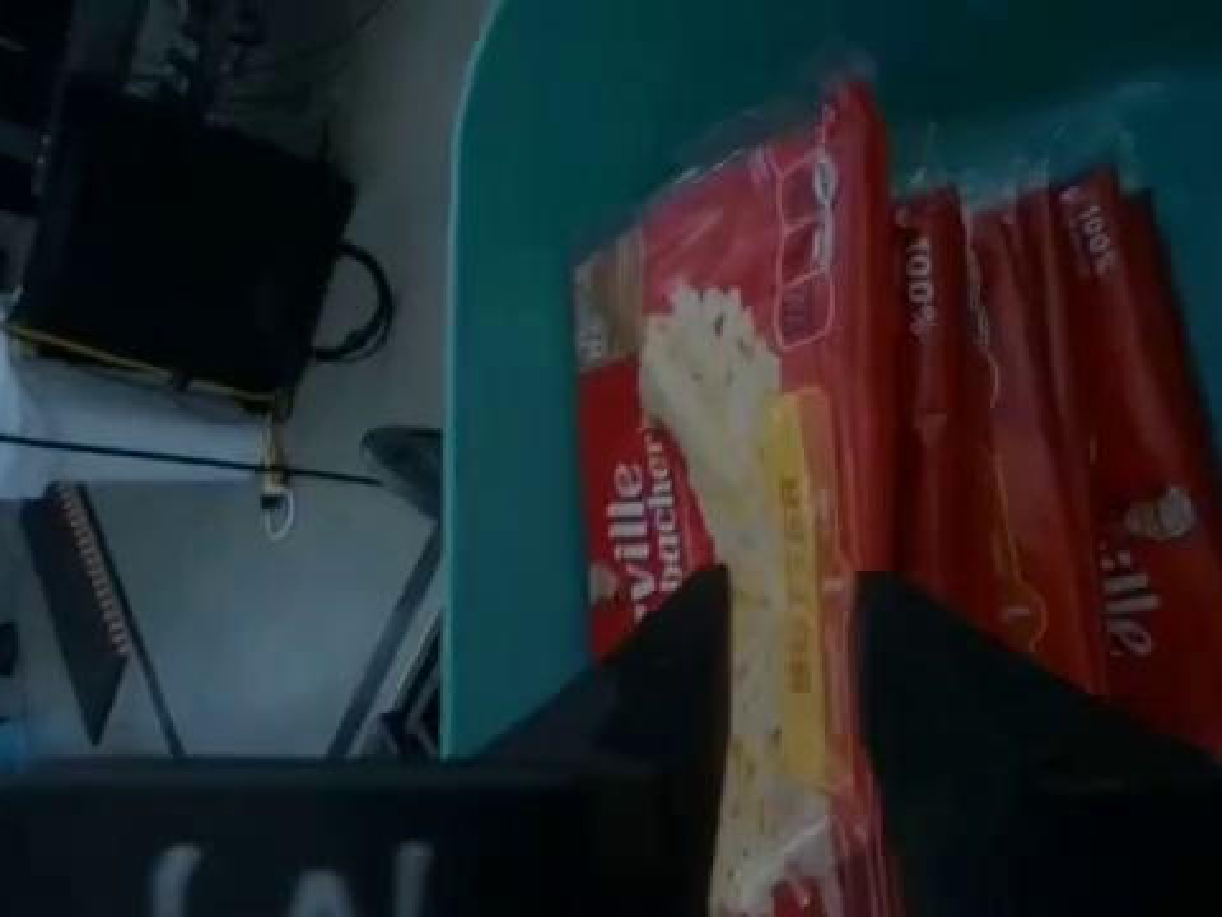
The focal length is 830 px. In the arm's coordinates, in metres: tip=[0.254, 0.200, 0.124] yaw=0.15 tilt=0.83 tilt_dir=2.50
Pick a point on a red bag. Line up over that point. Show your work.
Red bag: at (1047, 620)
Spot straight below the gripper: (1075, 622)
Error right in the picture ≈ 0.015 m (measured in the arm's xy plane; from this camera angle, the point appears left of the landing spot)
Error up in the picture ≈ -0.001 m
Picture right, in the arm's axes = (cos(yaw), sin(yaw)) = (cos(0.15), sin(0.15)) = (0.989, 0.149)
Picture up, in the arm's axes = (-sin(yaw), cos(yaw)) = (-0.149, 0.989)
Move = error right × picture right + error up × picture up = 0.015 × (0.989, 0.149) + (-0.001) × (-0.149, 0.989) = (0.015, 0.001) m
New position = tip + move = (0.254, 0.200) + (0.015, 0.001) = (0.269, 0.201) m
Distance to move = √(0.015² + 0.001²) = 0.015 m
Lined up already (within 0.02 m)? 0.015 < 0.02, so yes
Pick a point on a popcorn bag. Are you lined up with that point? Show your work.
Popcorn bag: at (737, 314)
Spot straight below the gripper: (1075, 622)
Error right in the picture ≈ -0.023 m
Error up in the picture ≈ 0.052 m
Picture right, in the arm's axes = (cos(yaw), sin(yaw)) = (cos(0.15), sin(0.15)) = (0.989, 0.149)
Picture up, in the arm's axes = (-sin(yaw), cos(yaw)) = (-0.149, 0.989)
Move = error right × picture right + error up × picture up = -0.023 × (0.989, 0.149) + 0.052 × (-0.149, 0.989) = (-0.030, 0.048) m
New position = tip + move = (0.254, 0.200) + (-0.030, 0.048) = (0.224, 0.248) m
Distance to move = √((-0.030)² + 0.048²) = 0.057 m
Lined up (within 0.02 m)? 0.057 ≥ 0.02, so no
